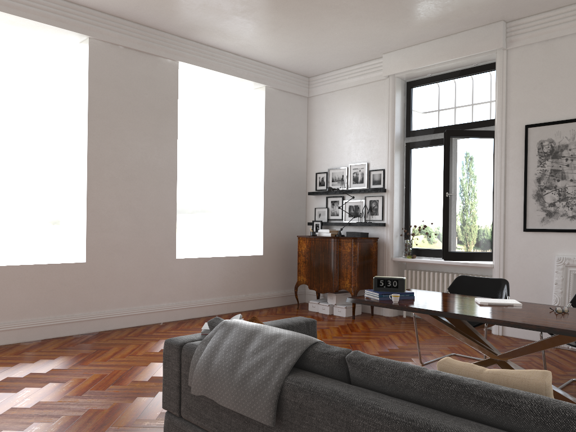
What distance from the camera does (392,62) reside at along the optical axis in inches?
293

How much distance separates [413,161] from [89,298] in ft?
16.4

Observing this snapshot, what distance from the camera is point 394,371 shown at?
2.14 m

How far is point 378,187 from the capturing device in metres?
7.74

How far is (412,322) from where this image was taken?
23.5ft

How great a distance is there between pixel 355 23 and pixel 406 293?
388 centimetres

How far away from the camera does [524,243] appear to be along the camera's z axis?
621 centimetres

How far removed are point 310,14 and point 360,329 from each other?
408 centimetres

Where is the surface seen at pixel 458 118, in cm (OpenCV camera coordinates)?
(244, -156, 716)

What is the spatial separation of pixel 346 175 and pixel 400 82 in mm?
1652

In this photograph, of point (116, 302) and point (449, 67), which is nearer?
point (116, 302)

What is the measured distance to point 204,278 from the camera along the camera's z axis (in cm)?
739

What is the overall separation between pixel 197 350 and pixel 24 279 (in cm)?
371

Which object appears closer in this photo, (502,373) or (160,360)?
(502,373)

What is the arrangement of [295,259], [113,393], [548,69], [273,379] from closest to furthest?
[273,379] → [113,393] → [548,69] → [295,259]

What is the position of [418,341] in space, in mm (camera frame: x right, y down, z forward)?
(1280, 1124, 4904)

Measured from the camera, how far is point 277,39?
7032 millimetres

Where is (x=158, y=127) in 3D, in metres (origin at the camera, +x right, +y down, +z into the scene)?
(-1.78, -1.36, 6.83)

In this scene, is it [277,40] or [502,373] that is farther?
[277,40]

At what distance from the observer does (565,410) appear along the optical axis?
65.9 inches

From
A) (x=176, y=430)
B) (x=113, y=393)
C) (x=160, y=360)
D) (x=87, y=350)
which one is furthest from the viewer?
(x=87, y=350)

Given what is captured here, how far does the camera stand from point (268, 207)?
27.1 feet

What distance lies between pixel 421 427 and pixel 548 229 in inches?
195
